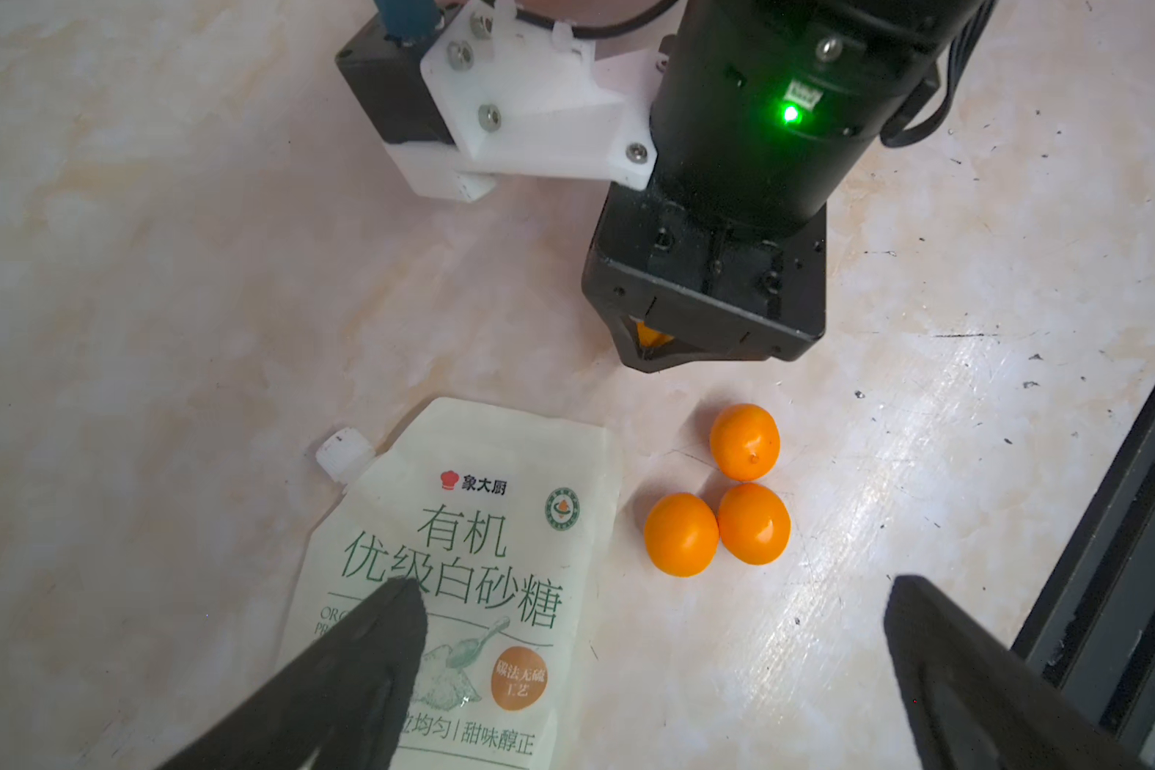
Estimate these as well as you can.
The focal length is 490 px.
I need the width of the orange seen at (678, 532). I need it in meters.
0.032 m
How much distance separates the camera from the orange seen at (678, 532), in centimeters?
21.1 cm
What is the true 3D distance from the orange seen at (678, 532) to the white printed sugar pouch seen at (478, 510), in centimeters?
9.4 cm
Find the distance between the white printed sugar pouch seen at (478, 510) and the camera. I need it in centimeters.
22.9 cm
